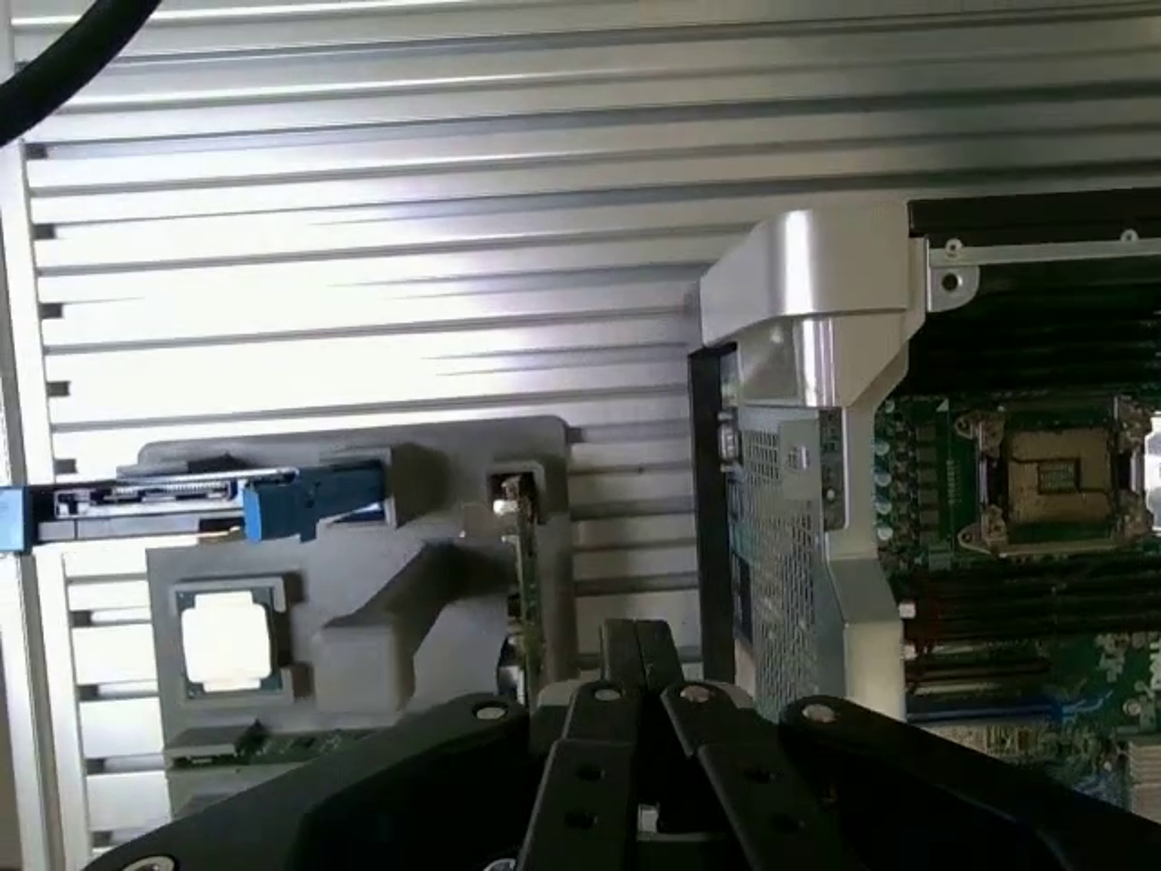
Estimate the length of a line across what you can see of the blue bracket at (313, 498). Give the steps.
Physical size ≈ 2.3 cm
Endpoints: (311, 469), (317, 533)
Size in pixels = √((317 − 311)² + (533 − 469)²) = 64 px
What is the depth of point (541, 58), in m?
0.358
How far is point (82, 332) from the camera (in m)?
0.363
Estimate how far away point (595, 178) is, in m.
0.361
